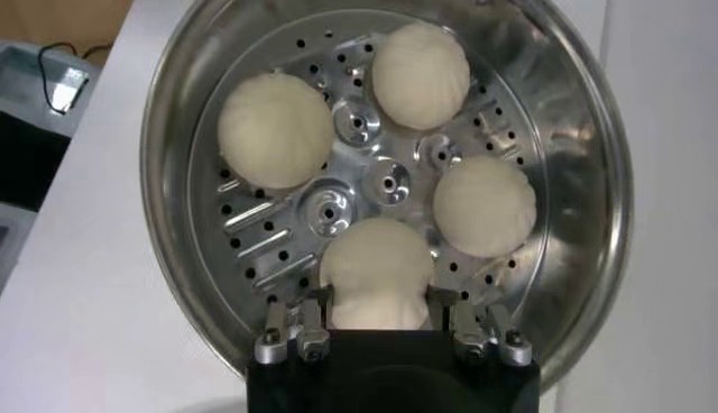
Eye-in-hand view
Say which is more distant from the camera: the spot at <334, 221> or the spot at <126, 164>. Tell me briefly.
The spot at <126, 164>.
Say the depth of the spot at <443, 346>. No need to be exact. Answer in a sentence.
I'd say 0.16 metres.
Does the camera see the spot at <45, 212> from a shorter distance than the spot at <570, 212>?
no
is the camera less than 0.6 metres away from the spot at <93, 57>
no
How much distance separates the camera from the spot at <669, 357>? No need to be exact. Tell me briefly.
Close to 0.48 metres.
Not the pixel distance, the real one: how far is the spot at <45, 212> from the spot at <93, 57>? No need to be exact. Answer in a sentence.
It comes to 0.95 metres.
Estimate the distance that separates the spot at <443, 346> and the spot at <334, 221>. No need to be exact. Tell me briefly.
Around 0.13 metres.
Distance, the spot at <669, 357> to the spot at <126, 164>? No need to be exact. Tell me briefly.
Estimated: 0.70 metres.
